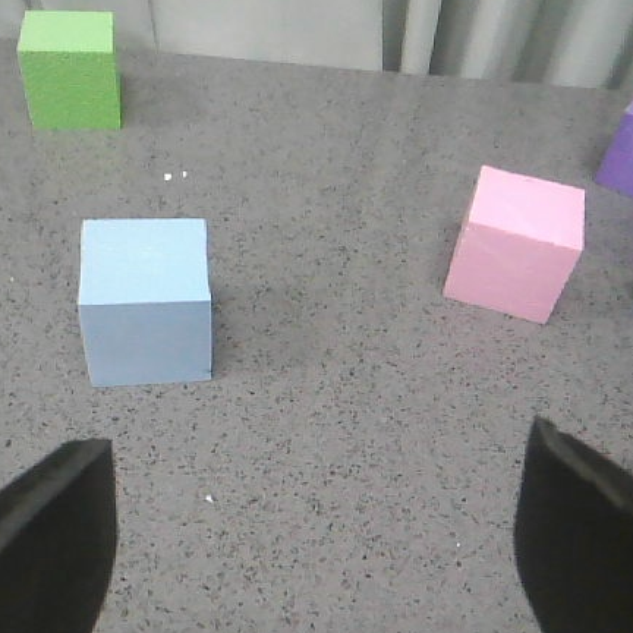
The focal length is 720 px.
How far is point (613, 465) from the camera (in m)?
0.094
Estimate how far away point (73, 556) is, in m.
0.094
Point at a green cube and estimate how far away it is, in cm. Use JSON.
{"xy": [66, 47], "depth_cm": 48.1}
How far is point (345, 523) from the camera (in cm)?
32.4
